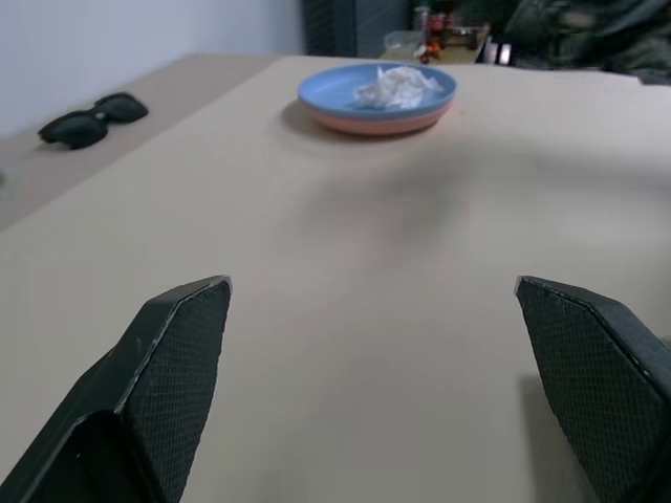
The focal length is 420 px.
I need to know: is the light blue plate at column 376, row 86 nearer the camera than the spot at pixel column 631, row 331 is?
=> Nope
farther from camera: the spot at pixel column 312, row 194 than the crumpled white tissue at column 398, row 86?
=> Nope
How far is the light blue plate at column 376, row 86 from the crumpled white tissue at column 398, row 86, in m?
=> 0.026
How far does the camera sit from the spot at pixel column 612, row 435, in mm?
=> 67
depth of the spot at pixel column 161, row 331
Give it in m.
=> 0.068
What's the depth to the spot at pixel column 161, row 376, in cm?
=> 6.6
